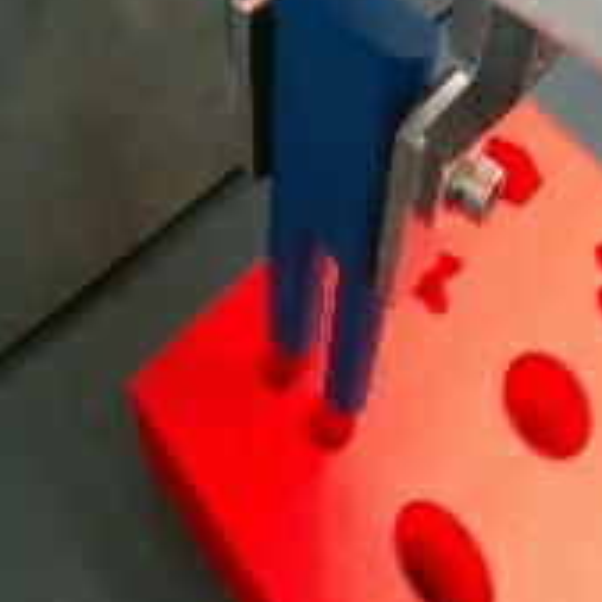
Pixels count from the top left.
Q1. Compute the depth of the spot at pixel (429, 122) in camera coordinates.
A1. Roughly 11.0 centimetres

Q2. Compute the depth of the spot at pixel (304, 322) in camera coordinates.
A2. Roughly 17.4 centimetres

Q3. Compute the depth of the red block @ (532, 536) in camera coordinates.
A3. Roughly 19.2 centimetres

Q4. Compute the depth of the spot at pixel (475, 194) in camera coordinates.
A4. Roughly 11.2 centimetres

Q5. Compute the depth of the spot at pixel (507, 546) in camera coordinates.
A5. Roughly 18.9 centimetres

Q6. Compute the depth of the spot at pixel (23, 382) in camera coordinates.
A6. Roughly 24.5 centimetres

